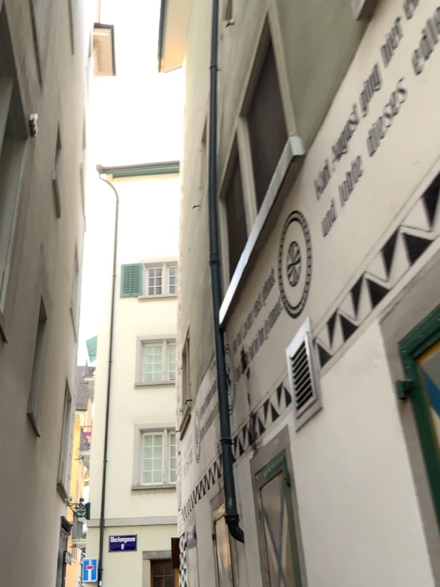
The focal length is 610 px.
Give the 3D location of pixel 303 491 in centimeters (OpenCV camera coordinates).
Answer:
(51, 121, 376)

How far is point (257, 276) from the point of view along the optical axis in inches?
195

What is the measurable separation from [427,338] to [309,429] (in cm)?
160

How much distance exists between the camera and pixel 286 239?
4.14 metres

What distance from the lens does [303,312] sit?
3804 millimetres

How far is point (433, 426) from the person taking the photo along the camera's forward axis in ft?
7.22

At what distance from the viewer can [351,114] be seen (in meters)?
3.04

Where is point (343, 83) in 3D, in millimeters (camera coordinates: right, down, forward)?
(630, -1076, 3110)

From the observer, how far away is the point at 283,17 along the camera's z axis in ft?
13.1

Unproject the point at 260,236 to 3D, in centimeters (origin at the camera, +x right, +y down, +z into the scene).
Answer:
(32, -45, 483)

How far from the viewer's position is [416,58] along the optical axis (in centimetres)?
236

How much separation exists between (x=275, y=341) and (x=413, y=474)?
215cm

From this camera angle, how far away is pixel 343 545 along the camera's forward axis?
308 cm

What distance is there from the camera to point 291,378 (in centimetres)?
393

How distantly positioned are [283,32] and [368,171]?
1654 mm
